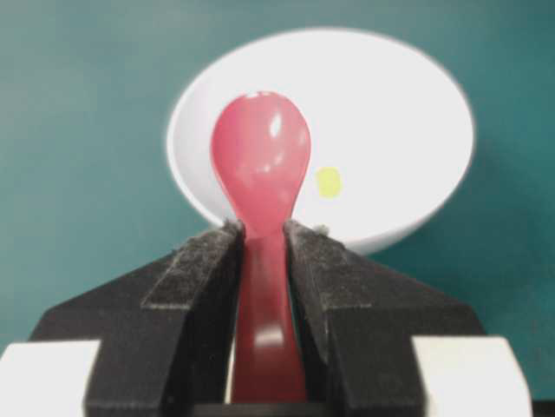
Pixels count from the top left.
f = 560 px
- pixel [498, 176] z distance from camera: 0.343 meters
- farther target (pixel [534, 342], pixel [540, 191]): pixel [540, 191]
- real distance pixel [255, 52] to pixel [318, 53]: 0.038 meters
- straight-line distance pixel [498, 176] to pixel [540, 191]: 0.025 meters
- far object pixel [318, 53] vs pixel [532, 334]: pixel [318, 53]
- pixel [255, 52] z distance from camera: 0.328 meters
